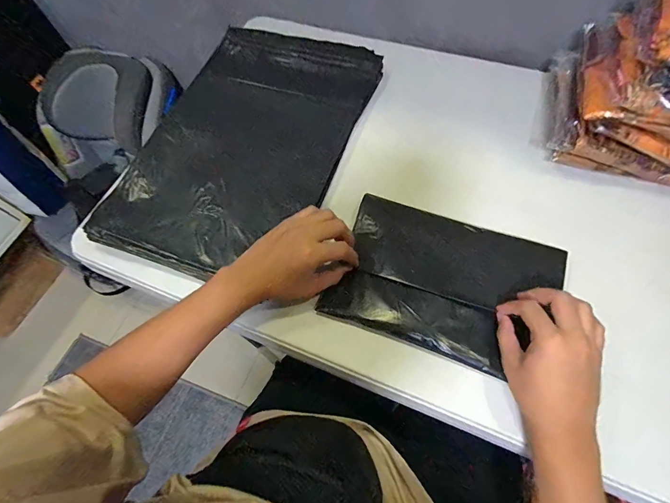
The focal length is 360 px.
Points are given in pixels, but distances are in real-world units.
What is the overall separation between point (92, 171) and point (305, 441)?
3.870ft

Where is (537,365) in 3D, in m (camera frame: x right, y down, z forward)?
(0.199, 0.112, 0.347)

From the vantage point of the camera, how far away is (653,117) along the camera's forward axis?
0.420 meters

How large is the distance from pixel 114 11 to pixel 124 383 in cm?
108.0

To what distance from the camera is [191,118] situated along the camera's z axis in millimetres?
608

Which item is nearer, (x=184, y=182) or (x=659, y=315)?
(x=659, y=315)

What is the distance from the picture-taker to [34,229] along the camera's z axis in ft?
3.806

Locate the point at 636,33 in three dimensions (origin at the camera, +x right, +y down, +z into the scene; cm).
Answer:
(36.9, -26.6, 43.2)

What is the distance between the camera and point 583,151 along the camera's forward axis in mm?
494

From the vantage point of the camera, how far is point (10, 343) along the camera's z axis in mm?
1260

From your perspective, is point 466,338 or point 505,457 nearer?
point 466,338

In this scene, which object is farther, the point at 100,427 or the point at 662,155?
the point at 662,155

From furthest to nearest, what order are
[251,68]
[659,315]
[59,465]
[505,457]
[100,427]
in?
[251,68] > [505,457] > [659,315] > [100,427] > [59,465]

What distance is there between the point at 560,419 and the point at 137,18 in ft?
4.333

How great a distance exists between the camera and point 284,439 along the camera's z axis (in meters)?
0.465

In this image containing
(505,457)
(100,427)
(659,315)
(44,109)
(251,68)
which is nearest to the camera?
(100,427)

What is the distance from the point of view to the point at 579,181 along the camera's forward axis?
0.520 meters

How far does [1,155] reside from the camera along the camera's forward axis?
3.085 ft

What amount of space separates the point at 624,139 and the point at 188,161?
2.015ft

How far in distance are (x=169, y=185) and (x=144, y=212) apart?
54 mm

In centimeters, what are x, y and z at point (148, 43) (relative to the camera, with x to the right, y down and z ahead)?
(-55.2, -61.7, 108.3)

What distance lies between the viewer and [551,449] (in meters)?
0.335

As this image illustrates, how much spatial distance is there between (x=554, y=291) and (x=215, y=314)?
1.232ft
